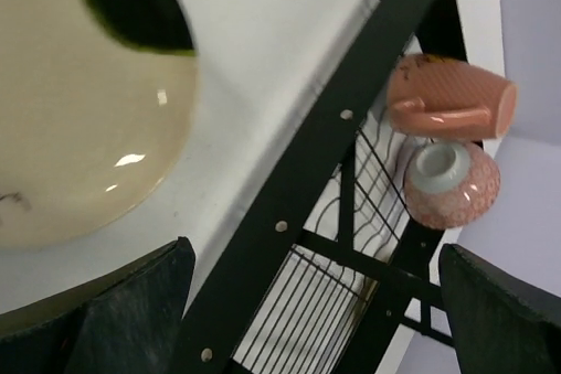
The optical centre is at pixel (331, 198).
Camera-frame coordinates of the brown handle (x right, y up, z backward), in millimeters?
(68, 68, -371)
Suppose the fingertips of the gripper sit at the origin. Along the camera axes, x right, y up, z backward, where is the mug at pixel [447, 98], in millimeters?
(109, 106, -235)
